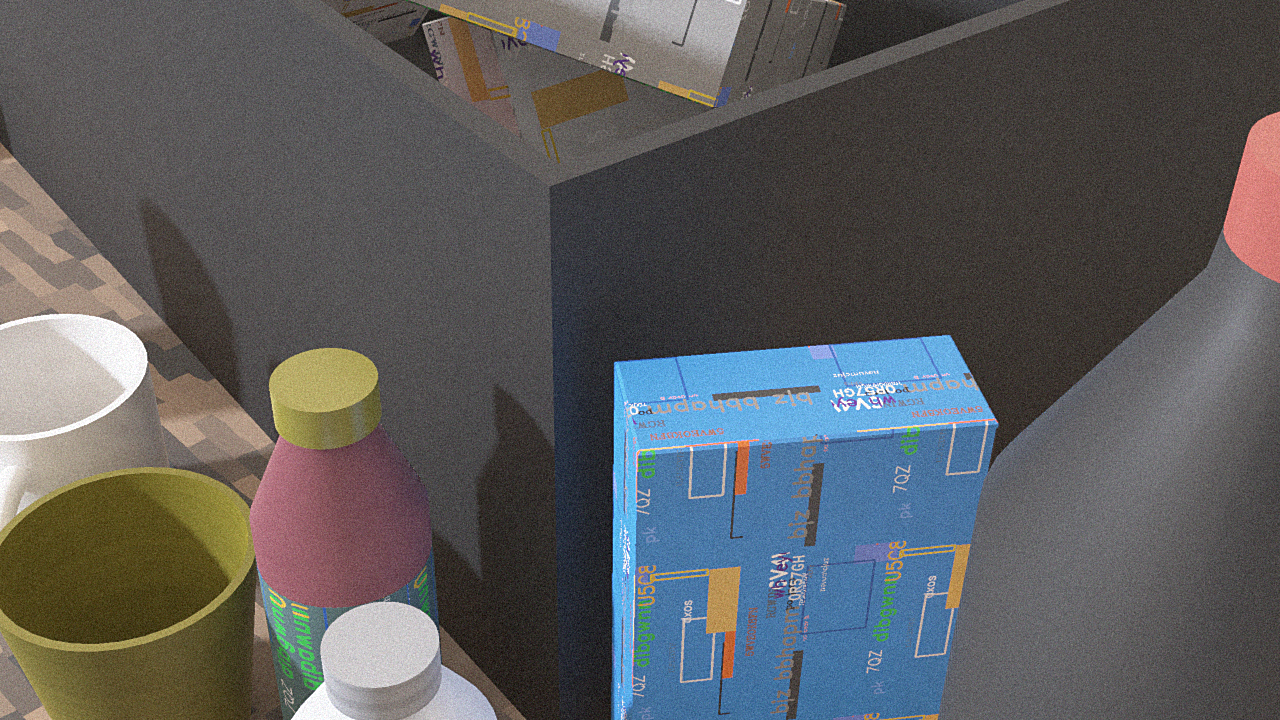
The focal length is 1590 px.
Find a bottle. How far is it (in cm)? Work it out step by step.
Location: (334, 514)
Endpoints: (253, 542), (429, 513)
Size in pixels = √((429 - 253)² + (542 - 513)²) = 178 px
Physical size ≈ 5.1 cm
Distance = focal length × physical size / size in pixels = 1590 × 5.1 / 178 = 45.6 cm
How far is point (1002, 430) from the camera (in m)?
0.615
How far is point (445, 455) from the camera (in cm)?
52.2
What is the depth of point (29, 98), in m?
0.788
